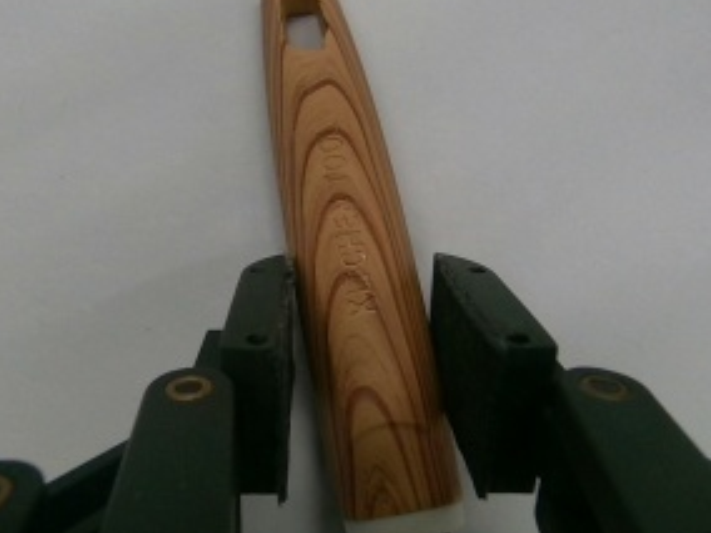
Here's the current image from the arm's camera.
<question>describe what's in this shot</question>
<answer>Two dark gripper jaws sit on either side of a brown wood-grain handle with a hole at its end, on a plain pale surface.</answer>
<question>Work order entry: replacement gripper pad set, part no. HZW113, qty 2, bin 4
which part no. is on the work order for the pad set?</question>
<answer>HZW113</answer>
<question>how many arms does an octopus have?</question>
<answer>An octopus has eight arms.</answer>
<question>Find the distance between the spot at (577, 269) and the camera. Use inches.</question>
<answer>4.7 in or so.</answer>
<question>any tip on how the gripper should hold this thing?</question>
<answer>Close both jaws evenly on the flat sides of the handle so it doesn't twist or slip.</answer>
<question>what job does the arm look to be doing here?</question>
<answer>Grasping a utensil by its handle</answer>
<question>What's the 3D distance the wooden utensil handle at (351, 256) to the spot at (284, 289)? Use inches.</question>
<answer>Around 0.5 in, point to point.</answer>
